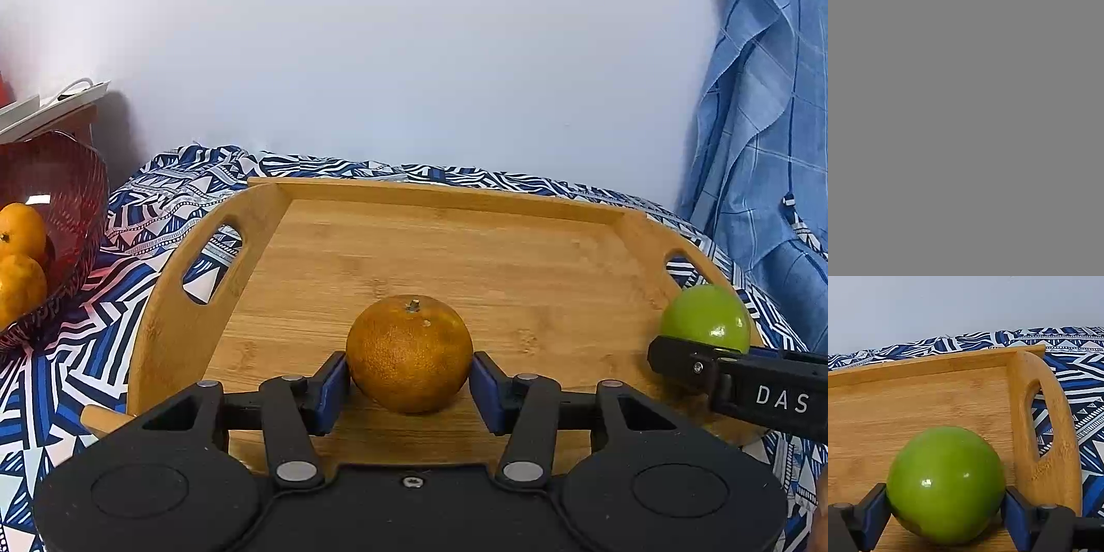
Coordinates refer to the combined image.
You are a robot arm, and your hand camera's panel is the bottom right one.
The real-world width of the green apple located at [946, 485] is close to 4.9 centimetres.
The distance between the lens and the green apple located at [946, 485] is 11.5 centimetres.
